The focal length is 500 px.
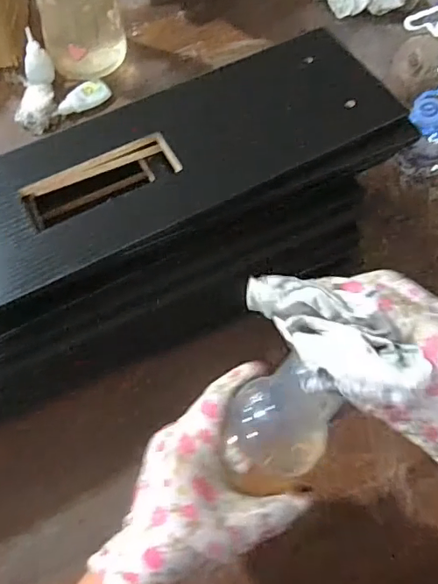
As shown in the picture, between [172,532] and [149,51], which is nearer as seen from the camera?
[172,532]

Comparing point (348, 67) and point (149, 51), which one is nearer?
point (348, 67)

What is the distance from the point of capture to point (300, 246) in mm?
520

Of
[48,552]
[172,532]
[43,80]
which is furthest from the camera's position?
[43,80]

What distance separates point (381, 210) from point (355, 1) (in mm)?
342

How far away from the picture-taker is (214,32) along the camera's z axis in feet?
2.32

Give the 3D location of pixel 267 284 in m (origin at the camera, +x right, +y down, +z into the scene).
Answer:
(0.027, -0.006, 0.301)

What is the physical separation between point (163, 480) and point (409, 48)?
60.3cm

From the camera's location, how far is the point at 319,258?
541 millimetres

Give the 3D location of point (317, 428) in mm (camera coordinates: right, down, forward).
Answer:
(62, 85, 353)

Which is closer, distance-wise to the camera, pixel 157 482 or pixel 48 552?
pixel 157 482

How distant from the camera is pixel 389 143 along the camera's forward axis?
0.49m

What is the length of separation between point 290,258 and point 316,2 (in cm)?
49.3

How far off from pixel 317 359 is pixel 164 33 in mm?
623

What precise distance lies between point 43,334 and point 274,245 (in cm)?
23.5

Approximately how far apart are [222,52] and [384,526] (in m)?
0.60

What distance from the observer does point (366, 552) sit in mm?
506

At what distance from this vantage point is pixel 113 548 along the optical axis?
0.35 meters

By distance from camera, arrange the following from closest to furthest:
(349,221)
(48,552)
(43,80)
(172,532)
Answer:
(172,532) < (48,552) < (349,221) < (43,80)

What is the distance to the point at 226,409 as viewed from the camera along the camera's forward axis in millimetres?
355

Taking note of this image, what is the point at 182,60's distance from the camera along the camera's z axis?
2.253 ft

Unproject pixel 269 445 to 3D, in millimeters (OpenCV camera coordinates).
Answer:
(30, 96, 351)

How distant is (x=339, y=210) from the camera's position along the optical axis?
51.7 cm
